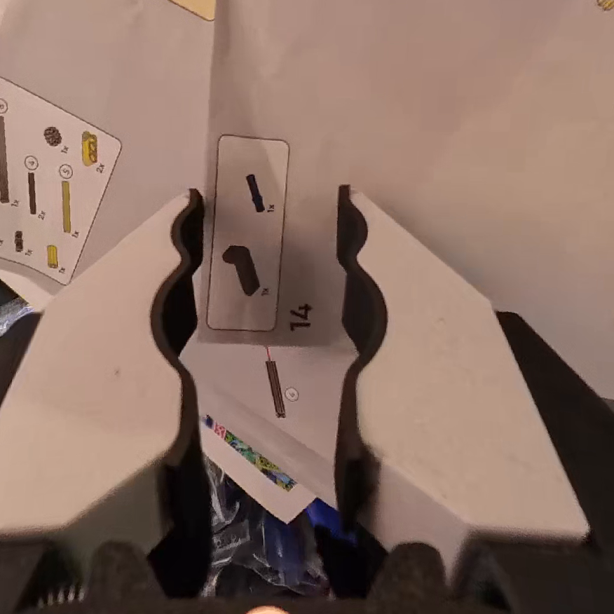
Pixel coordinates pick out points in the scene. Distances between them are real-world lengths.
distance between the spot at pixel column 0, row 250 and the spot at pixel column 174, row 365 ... 12.6 cm
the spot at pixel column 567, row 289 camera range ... 14.7 cm
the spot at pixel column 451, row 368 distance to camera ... 8.5 cm
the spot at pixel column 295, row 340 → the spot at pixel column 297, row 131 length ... 5.8 cm
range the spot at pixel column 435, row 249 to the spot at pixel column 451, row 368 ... 7.2 cm
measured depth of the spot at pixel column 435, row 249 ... 15.1 cm
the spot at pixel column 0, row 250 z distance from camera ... 17.8 cm
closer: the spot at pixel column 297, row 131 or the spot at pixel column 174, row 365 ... The spot at pixel column 174, row 365
